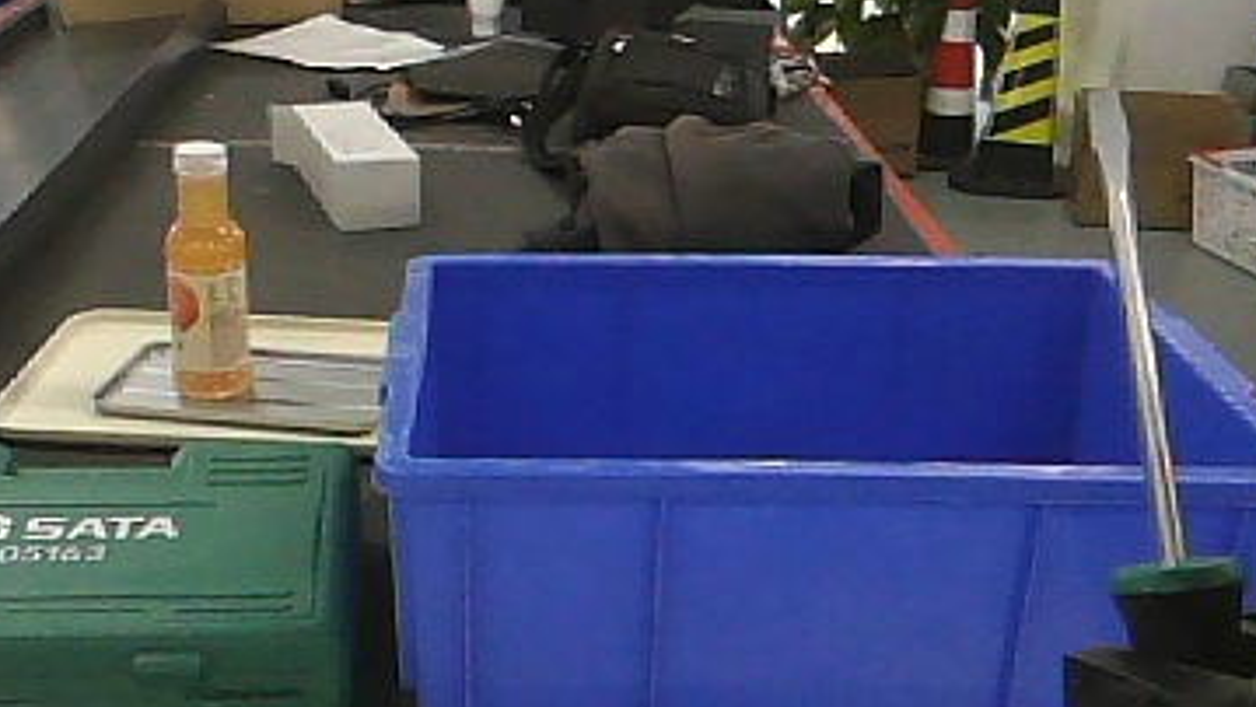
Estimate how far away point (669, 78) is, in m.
2.024
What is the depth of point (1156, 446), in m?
0.374
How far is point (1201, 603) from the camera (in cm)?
36.4
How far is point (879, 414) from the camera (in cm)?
119.5
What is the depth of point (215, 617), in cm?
93.9
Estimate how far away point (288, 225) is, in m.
1.835
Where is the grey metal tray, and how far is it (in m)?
(313, 390), 1.394 m
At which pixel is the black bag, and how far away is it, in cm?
(715, 61), 214.8 cm
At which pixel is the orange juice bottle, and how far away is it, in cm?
(204, 253), 133.0 cm
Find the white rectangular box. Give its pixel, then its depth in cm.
(365, 176), 178.9 cm
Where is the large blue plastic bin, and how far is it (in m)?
(659, 498), 0.869 m
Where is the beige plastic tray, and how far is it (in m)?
(50, 376), 1.412 m
